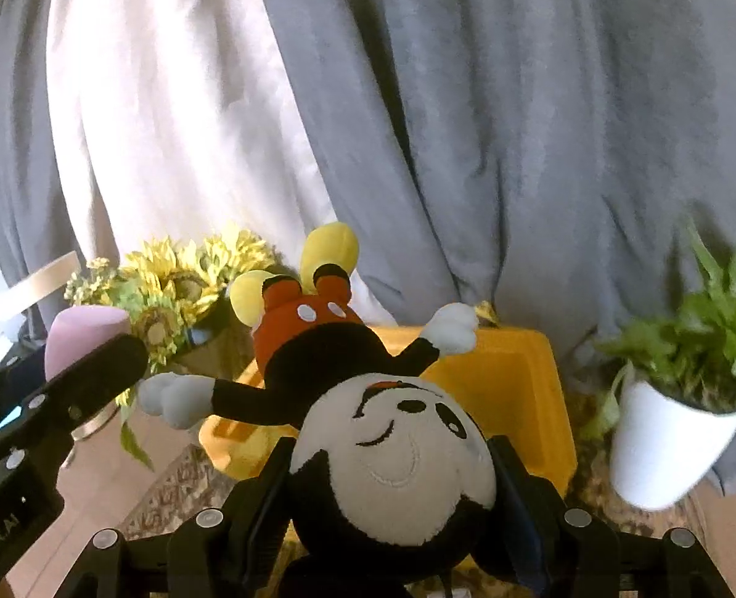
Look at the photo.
Query: which is nearer, the sponge seen at 85,330 or the Mickey Mouse plush seen at 387,450
Reply in plain English.
Result: The Mickey Mouse plush is nearer the lens.
Query: which is nearer, the point at 232,94 or the orange bin seen at 535,388
Reply in plain English.
Result: The orange bin seen at 535,388 is nearer the lens.
Query: which is nearer, the patterned cloth seen at 190,493 or the white potted plant seen at 683,407
Reply in plain English.
Result: The white potted plant is nearer the lens.
Query: which is nearer, the point at 545,325 or the point at 73,309
Reply in plain English.
Result: The point at 73,309 is nearer the lens.
Query: which is nearer, the point at 585,520 or the point at 259,166
Reply in plain English.
Result: The point at 585,520 is nearer the lens.
Query: which is nearer, the point at 110,487 or the point at 449,439
Reply in plain English.
Result: The point at 449,439 is nearer the lens.
Query: If I drew a straight line from the sponge seen at 85,330 to the white potted plant seen at 683,407, how long would it be? Reply in plain English.
Result: Around 37.5 cm, point to point.
Query: What's the straight distance from the point at 232,94 over to the Mickey Mouse plush seen at 387,450? Reply in plain English.
Result: Looks like 46.6 cm.
